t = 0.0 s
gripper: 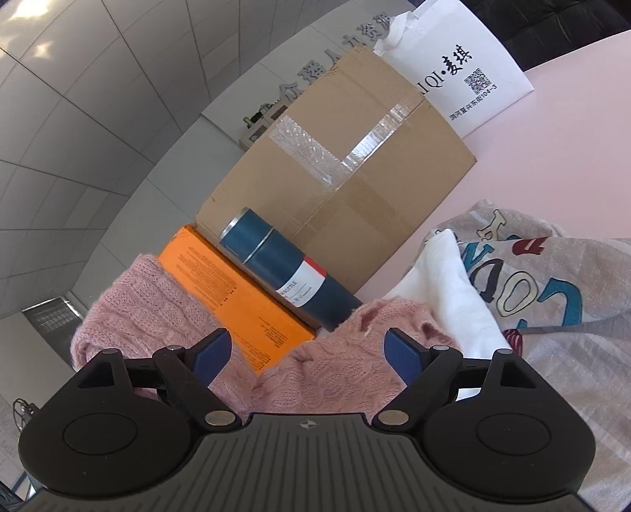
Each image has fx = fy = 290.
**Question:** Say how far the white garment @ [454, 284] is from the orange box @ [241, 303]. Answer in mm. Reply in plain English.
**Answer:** Straight-line distance, the white garment @ [454, 284] to the orange box @ [241, 303]: 356 mm.

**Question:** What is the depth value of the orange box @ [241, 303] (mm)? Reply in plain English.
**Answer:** Looking through the camera, the orange box @ [241, 303] is about 478 mm away.

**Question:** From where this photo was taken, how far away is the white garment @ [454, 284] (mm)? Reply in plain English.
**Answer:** The camera sees the white garment @ [454, 284] at a depth of 201 mm.

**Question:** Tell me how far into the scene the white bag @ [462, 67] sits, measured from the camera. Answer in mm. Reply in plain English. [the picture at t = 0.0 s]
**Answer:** Looking through the camera, the white bag @ [462, 67] is about 412 mm away.

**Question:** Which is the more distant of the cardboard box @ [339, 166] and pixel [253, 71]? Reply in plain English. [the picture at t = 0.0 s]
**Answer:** Of the cardboard box @ [339, 166] and pixel [253, 71], the one farther from the camera is pixel [253, 71].

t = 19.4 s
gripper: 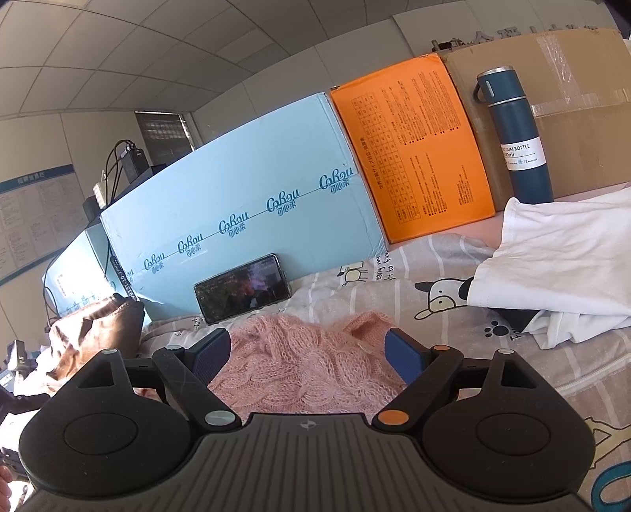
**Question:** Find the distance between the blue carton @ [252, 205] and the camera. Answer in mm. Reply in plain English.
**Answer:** As far as I can tell, the blue carton @ [252, 205] is 460 mm from the camera.

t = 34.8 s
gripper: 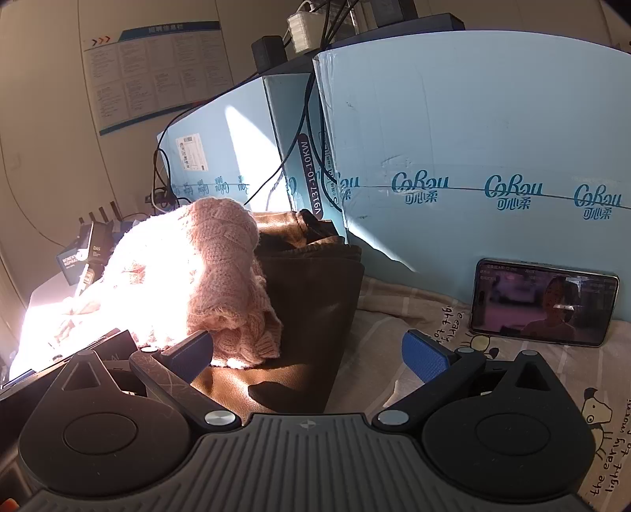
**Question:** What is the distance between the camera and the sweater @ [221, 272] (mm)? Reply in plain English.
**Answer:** The sweater @ [221, 272] has a depth from the camera of 213 mm.

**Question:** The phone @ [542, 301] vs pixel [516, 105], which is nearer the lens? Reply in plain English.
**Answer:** Of the phone @ [542, 301] and pixel [516, 105], the lower depth value goes to pixel [516, 105].

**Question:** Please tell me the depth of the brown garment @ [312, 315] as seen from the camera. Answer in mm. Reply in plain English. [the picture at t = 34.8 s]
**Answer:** Seen from the camera, the brown garment @ [312, 315] lies at a depth of 247 mm.

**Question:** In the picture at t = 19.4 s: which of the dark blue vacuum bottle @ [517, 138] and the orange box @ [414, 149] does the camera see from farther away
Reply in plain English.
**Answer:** As for the dark blue vacuum bottle @ [517, 138] and the orange box @ [414, 149], the farther away is the orange box.

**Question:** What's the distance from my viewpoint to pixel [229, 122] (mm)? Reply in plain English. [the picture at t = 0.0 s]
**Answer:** The z-distance from the camera to pixel [229, 122] is 3829 mm.

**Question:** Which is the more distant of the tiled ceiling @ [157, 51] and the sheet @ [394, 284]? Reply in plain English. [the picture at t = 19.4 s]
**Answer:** Ranking the tiled ceiling @ [157, 51] and the sheet @ [394, 284] by depth, the farther comes out as the tiled ceiling.

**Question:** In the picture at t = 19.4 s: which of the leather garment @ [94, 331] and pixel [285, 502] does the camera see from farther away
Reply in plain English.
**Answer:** Of the leather garment @ [94, 331] and pixel [285, 502], the more remote from the camera is the leather garment @ [94, 331].

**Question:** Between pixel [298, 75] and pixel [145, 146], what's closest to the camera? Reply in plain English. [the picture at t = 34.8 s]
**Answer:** Depth-wise, of pixel [298, 75] and pixel [145, 146], the nearer is pixel [298, 75].

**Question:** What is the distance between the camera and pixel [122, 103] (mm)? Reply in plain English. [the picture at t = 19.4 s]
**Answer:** The depth of pixel [122, 103] is 2680 mm.

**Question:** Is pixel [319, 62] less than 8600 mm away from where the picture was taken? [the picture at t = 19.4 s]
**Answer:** yes

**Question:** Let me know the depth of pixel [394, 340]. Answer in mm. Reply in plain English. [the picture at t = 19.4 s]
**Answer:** The camera's distance to pixel [394, 340] comes out to 116 mm.

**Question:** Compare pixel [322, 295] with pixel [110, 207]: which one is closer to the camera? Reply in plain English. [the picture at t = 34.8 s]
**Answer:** Between pixel [322, 295] and pixel [110, 207], the one that comes first in depth is pixel [322, 295].

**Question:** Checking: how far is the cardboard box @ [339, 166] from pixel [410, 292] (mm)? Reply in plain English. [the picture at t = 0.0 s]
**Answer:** Measured point to point, the cardboard box @ [339, 166] and pixel [410, 292] are 246 mm apart.

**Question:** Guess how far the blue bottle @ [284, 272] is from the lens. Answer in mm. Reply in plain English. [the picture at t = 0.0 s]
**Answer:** The blue bottle @ [284, 272] has a depth from the camera of 393 mm.

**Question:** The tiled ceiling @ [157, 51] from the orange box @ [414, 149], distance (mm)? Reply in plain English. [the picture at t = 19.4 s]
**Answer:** The tiled ceiling @ [157, 51] and the orange box @ [414, 149] sit about 2979 mm from each other.

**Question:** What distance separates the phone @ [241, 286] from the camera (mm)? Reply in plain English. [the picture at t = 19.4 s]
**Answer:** The range from the camera to the phone @ [241, 286] is 483 mm.

